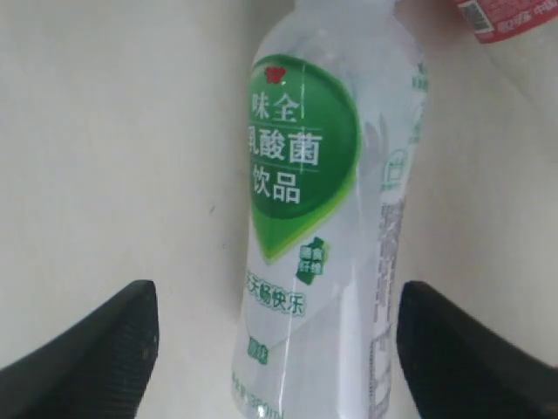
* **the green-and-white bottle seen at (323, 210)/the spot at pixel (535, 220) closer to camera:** The green-and-white bottle seen at (323, 210)
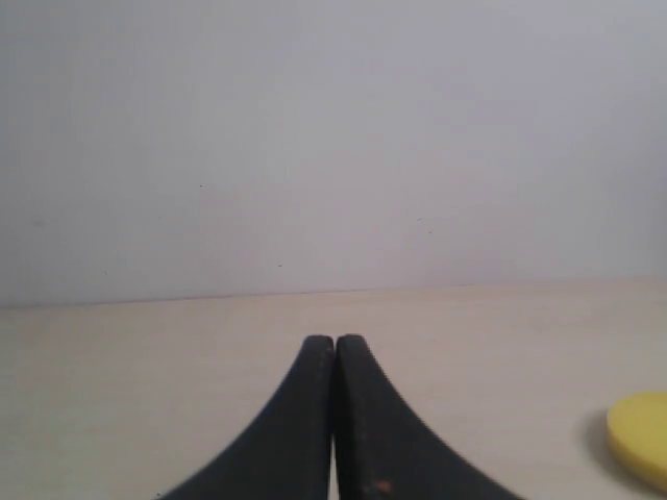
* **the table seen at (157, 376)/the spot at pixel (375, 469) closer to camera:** The spot at pixel (375, 469)
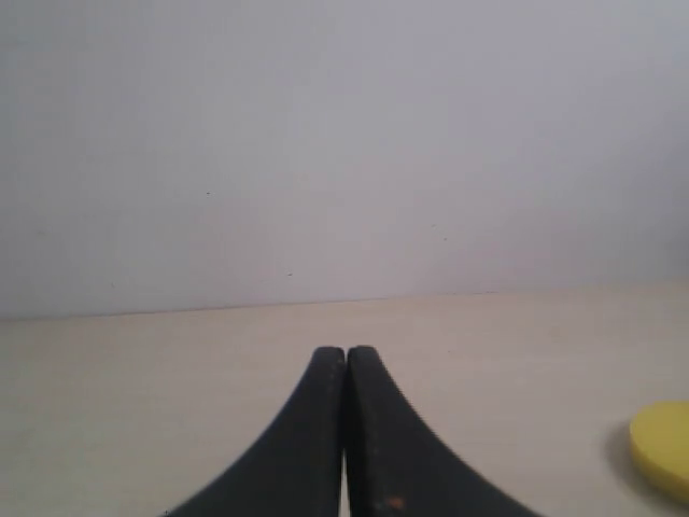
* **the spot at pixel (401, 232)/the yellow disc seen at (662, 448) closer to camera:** The yellow disc seen at (662, 448)
